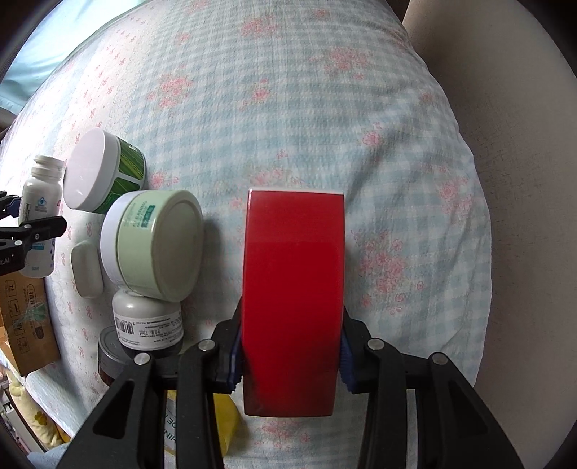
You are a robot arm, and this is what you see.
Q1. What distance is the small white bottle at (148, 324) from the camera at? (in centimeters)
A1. 11.8 cm.

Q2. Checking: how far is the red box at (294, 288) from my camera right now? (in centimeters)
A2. 8.6 cm.

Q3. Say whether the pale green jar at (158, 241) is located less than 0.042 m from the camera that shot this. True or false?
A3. False.

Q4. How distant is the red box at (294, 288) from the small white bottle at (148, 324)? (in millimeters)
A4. 106 mm.

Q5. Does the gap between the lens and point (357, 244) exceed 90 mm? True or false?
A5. True.

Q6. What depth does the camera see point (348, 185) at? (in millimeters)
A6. 145 mm.

